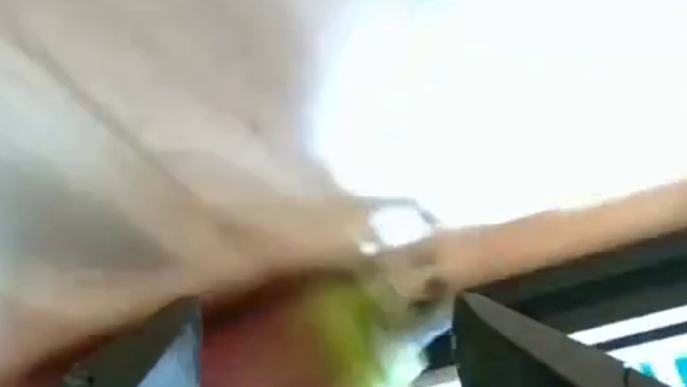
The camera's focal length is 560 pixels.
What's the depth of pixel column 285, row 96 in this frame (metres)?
about 0.074 m

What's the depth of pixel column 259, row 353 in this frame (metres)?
about 0.121 m

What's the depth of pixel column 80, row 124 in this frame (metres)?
about 0.068 m

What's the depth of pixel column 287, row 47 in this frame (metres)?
about 0.067 m

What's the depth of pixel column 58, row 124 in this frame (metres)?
about 0.067 m

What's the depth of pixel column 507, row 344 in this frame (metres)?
about 0.086 m

